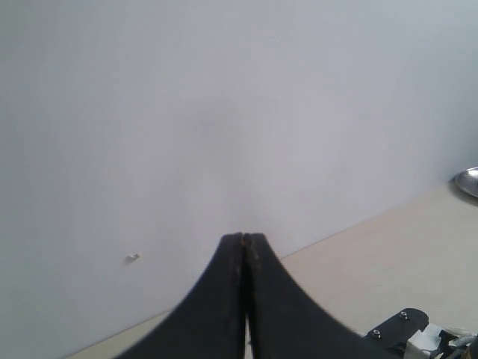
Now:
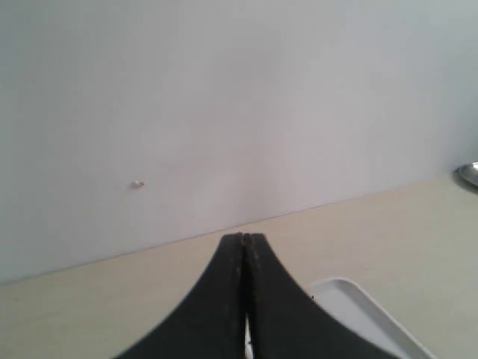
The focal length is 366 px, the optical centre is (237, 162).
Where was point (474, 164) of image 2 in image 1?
[469, 170]
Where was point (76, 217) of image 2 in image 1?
[74, 301]
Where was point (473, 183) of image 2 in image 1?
[469, 193]
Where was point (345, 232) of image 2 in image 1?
[349, 269]
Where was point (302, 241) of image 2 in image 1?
[308, 287]
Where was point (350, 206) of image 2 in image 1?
[351, 237]
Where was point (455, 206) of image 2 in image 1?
[456, 223]
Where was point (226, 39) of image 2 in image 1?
[204, 102]
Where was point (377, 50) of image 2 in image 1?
[357, 82]
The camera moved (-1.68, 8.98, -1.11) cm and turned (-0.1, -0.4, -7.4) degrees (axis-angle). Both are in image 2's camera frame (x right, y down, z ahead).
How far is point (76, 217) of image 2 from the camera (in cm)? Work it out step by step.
Same point in image 1: (74, 301)
Lens distortion: small
With the camera's turn undone = (74, 301) rotated by (0.1, 0.4, 7.4) degrees = (61, 278)
Shift in y = 278 − 217 = 61 px
Pixels from centre = 278 − 162 = 116 px
Depth = (focal length × move down − pixels from centre × move ahead) / shift = (366 × 8.98 − 116 × (-1.11)) / 61 = (3286.68 − (-128.76)) / 61 = 3415.44 / 61 = 56.0 cm
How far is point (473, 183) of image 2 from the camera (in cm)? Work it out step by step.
Same point in image 1: (469, 193)
Lens distortion: small
With the camera's turn undone = (469, 193) rotated by (0.1, 0.4, 7.4) degrees = (467, 222)
Shift in y = 222 − 183 = 39 px
Pixels from centre = 222 − 162 = 60 px
Depth = (focal length × move down − pixels from centre × move ahead) / shift = (366 × 8.98 − 60 × (-1.11)) / 39 = (3286.68 − (-66.6)) / 39 = 3353.28 / 39 = 86.0 cm
